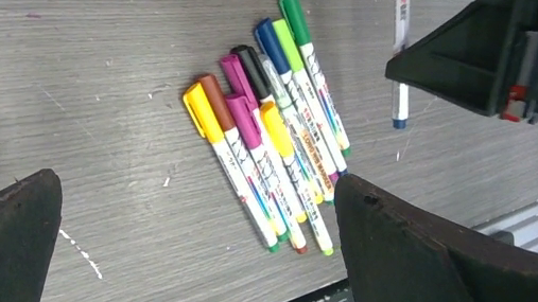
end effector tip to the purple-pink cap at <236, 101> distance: 16.8 cm
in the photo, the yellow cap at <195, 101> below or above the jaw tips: above
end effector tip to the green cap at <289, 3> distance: 22.6 cm
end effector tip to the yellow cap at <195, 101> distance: 15.6 cm
